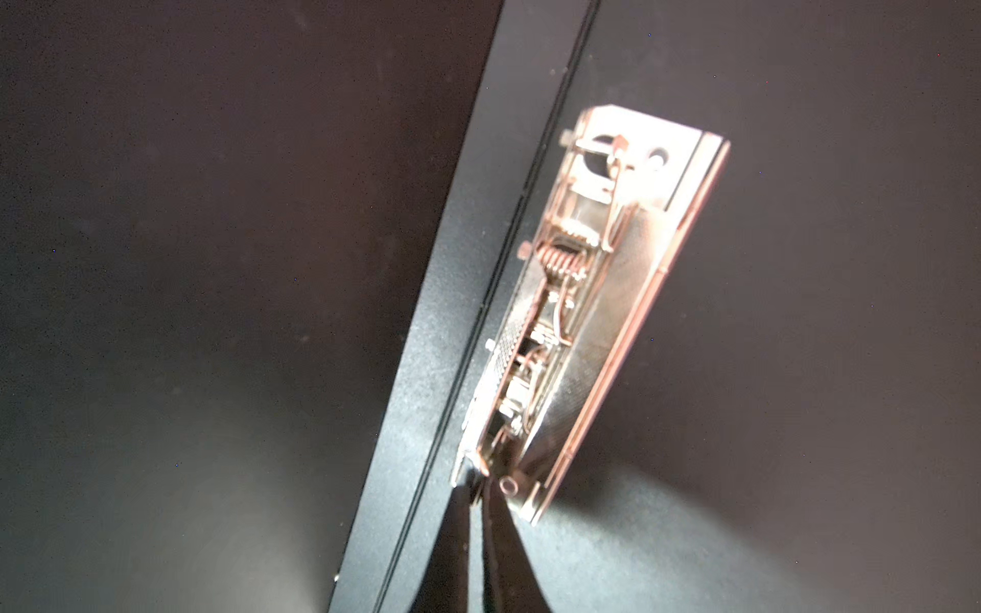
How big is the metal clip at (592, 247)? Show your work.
Physical span ≈ 8.8 cm
Edge pixels: (476, 476), (658, 118)
Apparent span = sqrt((658 - 476)^2 + (476 - 118)^2) = 402 px
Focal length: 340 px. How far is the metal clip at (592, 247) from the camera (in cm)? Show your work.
Distance from the camera = focal length * physical span / apparent span = 340 * 8.8 / 402 = 7.4 cm
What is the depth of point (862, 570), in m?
0.075
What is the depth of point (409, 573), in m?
0.119
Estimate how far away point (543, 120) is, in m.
0.077
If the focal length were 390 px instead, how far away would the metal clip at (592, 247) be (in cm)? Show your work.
Distance from the camera = focal length * physical span / apparent span = 390 * 8.8 / 402 = 8.5 cm
